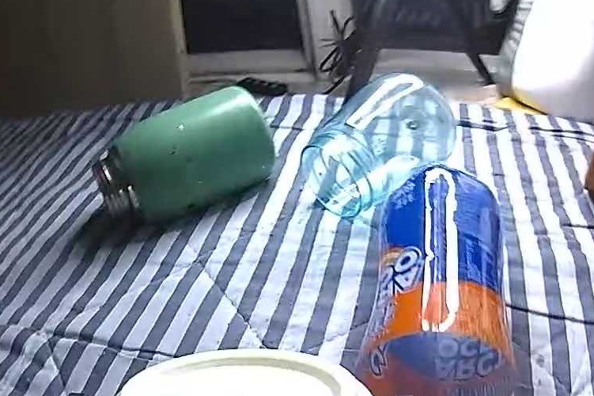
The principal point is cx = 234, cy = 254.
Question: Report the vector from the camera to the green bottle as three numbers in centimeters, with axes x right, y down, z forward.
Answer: (-2.4, -8.2, 32.2)

